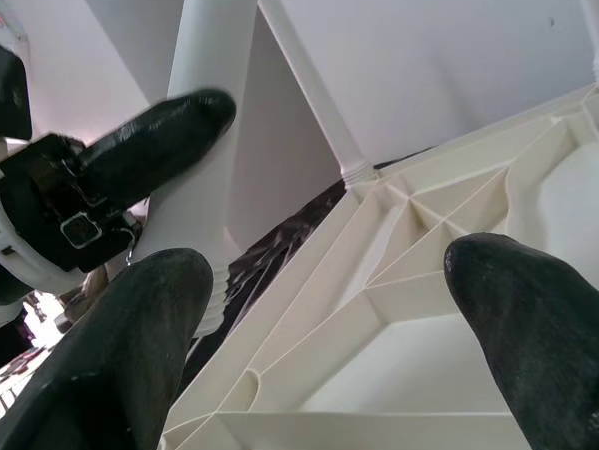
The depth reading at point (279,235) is 30 in.
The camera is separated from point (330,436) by 8 in.
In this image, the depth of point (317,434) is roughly 8 in.
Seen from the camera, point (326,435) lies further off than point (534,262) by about 5 in.
